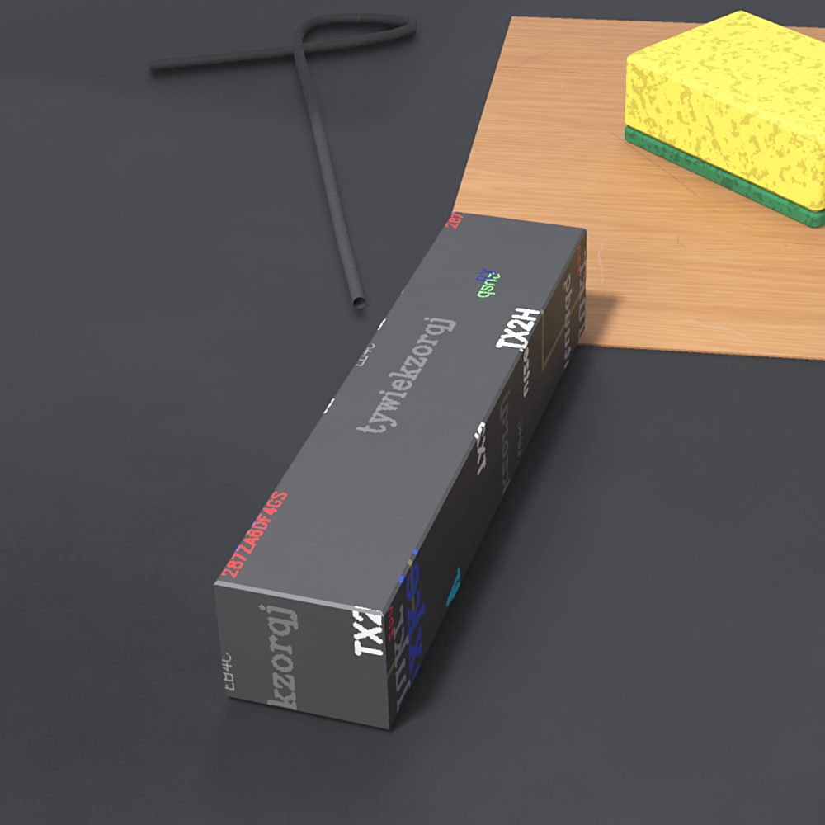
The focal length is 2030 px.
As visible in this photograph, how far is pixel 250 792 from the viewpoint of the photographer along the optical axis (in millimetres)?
497

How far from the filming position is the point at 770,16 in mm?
879

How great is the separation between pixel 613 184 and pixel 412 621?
283 millimetres

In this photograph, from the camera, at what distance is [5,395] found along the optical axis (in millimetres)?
648

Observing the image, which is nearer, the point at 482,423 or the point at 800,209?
the point at 482,423

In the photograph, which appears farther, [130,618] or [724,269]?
[724,269]

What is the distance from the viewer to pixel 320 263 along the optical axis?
28.02 inches

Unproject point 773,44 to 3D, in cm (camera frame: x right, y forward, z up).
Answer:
(13.6, 76.6, 13.9)

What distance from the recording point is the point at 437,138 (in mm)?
790

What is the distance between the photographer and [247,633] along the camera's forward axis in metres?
0.509

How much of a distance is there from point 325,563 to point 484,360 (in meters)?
0.101

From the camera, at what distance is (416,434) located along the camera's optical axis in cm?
55.4

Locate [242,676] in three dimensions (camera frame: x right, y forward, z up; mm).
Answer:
(-43, 518, -67)

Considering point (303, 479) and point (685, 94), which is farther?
point (685, 94)

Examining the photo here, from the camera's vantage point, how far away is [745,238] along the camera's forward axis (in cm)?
71.6

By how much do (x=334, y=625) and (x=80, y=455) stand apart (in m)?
0.151

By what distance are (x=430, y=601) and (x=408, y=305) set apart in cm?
11.4
